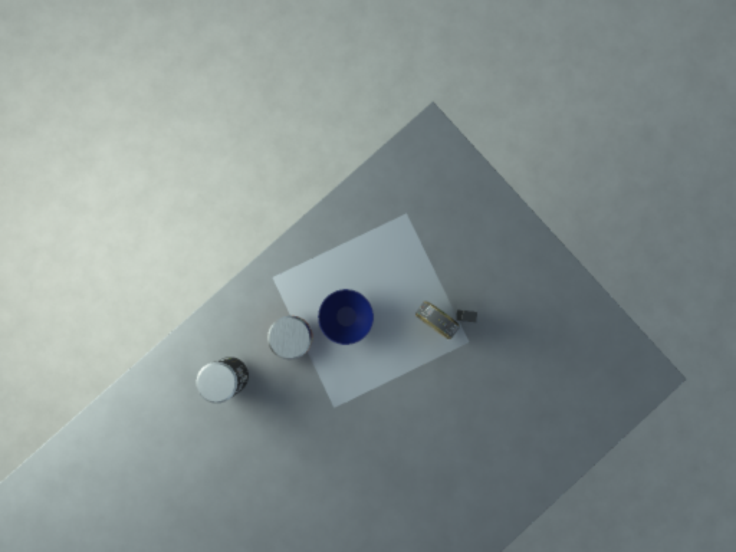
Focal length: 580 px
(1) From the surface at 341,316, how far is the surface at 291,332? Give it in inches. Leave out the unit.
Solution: 4.1
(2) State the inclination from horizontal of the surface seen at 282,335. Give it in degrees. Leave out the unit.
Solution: 0
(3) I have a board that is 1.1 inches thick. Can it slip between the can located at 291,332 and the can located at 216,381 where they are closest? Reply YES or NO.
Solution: YES
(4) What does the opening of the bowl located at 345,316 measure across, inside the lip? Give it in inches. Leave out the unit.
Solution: 4.0
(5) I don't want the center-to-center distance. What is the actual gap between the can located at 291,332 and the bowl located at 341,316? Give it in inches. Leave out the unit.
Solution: 1.0
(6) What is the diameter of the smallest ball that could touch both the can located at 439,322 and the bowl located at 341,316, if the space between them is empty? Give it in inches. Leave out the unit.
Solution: 3.2
